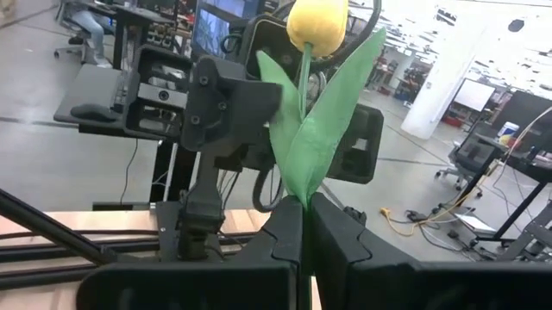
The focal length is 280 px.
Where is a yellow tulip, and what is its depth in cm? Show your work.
Position in the image: (316, 18)
Edge pixels: (286, 28), (345, 28)
Size in pixels = 345 − 286 = 59 px
Physical size ≈ 3.1 cm
Distance = focal length × physical size / size in pixels = 280 × 3.1 / 59 = 14.7 cm
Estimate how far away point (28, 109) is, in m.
2.396
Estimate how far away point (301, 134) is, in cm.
11.2
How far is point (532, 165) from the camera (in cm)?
248.0
